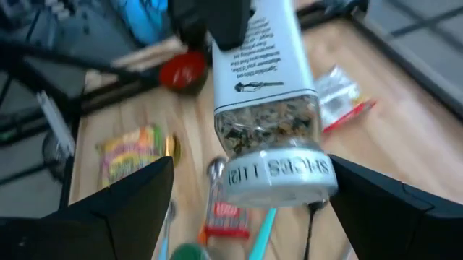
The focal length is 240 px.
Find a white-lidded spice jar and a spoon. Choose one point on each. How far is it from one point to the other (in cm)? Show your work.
White-lidded spice jar: pixel (278, 174), depth ≈ 7.9 cm
Spoon: pixel (164, 248), depth ≈ 38.2 cm
Difference in the image plane ≈ 21.9 cm
Depth difference = 38.2 - 7.9 = 30.3 cm
Straight-line distance = √(difference in the image plane² + depth difference²) = √(21.9² + 30.3²) = 37.4 cm
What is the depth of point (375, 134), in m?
0.408
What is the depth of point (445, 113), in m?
0.399
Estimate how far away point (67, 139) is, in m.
0.549
